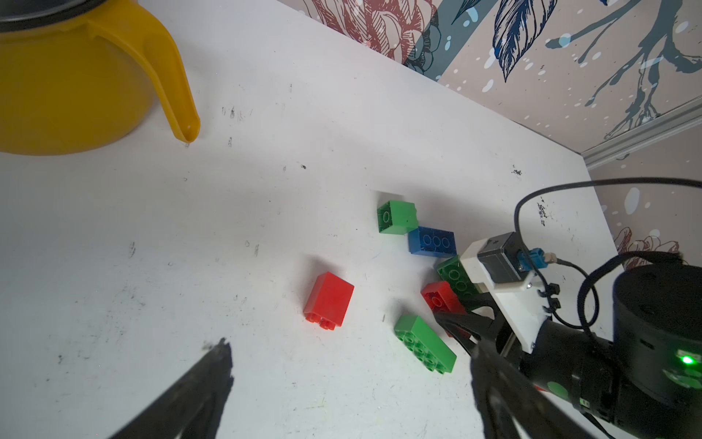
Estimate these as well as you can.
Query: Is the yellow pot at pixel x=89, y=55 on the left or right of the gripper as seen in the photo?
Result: Left.
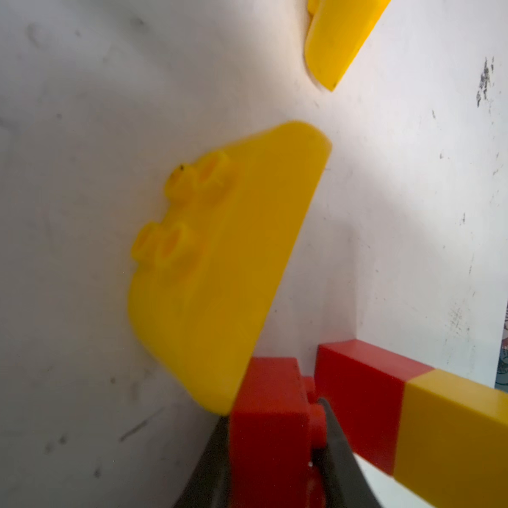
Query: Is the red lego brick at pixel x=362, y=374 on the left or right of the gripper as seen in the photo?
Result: Right.
